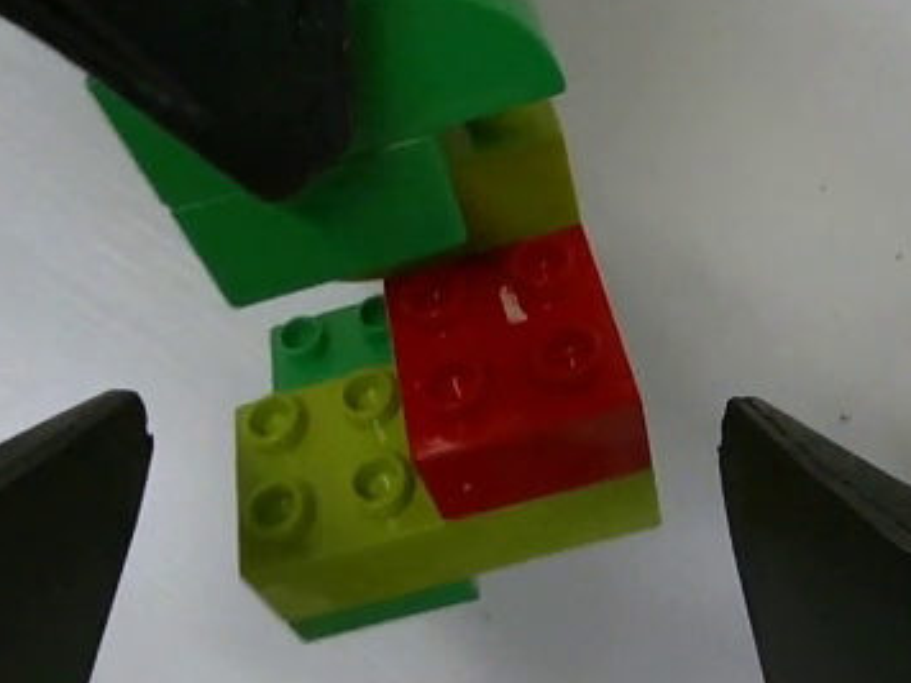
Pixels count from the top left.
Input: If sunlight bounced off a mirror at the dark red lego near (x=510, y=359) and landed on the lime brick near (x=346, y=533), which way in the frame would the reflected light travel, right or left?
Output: Left
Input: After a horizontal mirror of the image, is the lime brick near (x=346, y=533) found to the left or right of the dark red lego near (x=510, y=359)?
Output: Right
